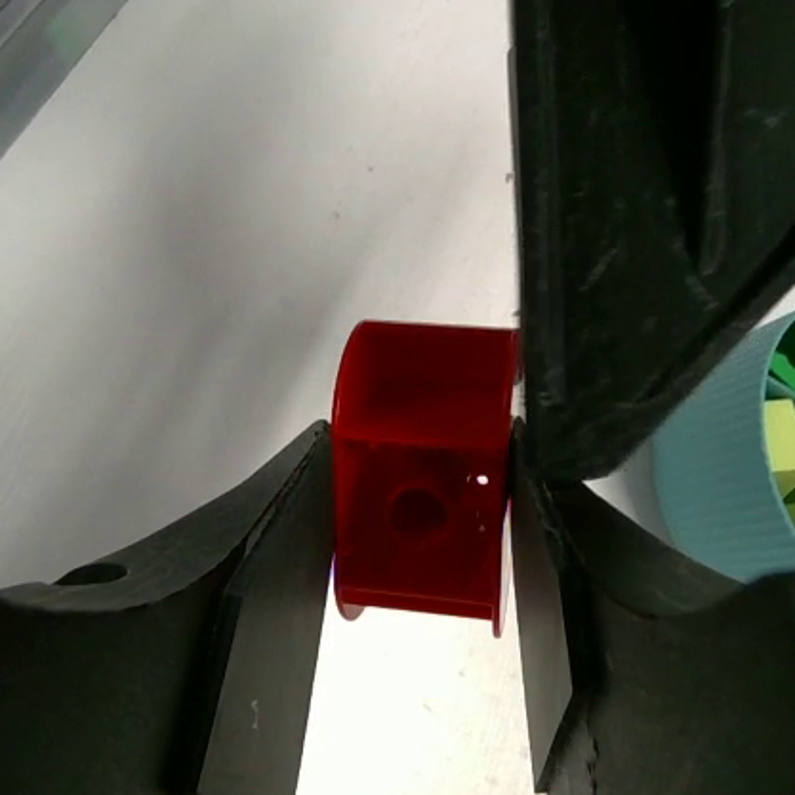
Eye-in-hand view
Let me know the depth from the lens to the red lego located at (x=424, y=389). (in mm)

I'd estimate 137 millimeters.

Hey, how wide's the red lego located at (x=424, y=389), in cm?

I'd say 3.1 centimeters.

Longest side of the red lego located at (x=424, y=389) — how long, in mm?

Roughly 53 millimeters.

